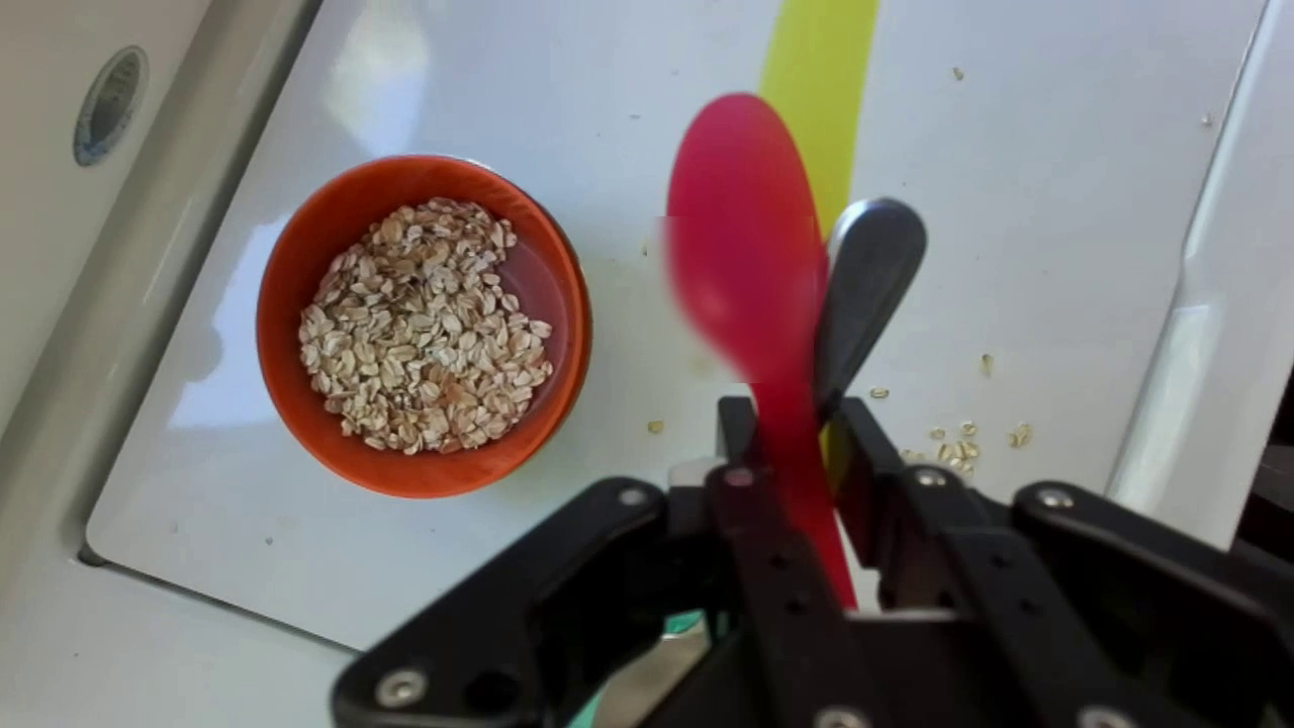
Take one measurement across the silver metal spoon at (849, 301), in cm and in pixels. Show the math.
Actual size: about 4.1 cm
Opposite edges: (814, 372), (900, 201)
Size in the image = sqrt((900 - 814)^2 + (372 - 201)^2) = 191 px
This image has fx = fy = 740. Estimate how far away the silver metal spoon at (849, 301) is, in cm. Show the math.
Distance = focal length * actual size / size in the image = 740 * 4.1 / 191 = 15.9 cm
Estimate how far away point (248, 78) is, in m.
0.323
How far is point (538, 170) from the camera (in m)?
0.339
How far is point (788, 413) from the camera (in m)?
0.155
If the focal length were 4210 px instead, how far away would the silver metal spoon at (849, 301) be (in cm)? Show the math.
Distance = focal length * actual size / size in the image = 4210 * 4.1 / 191 = 90.4 cm
